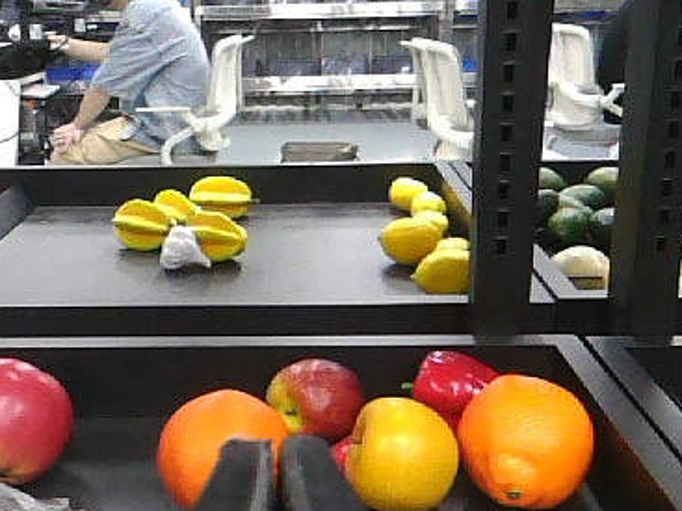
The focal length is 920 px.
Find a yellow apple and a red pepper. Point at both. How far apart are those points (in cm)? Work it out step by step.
Yellow apple: pixel (406, 454), depth: about 63.5 cm
Red pepper: pixel (454, 385), depth: about 74.4 cm
Difference in the image plane: about 6.4 cm
Depth difference = 74.4 - 63.5 = 10.9 cm
Distance = sqrt(difference in the image plane^2 + depth difference^2) = sqrt(6.4^2 + 10.9^2) = 12.6 cm
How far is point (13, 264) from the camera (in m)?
1.281
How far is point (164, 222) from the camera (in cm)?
132.3
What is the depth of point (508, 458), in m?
0.643
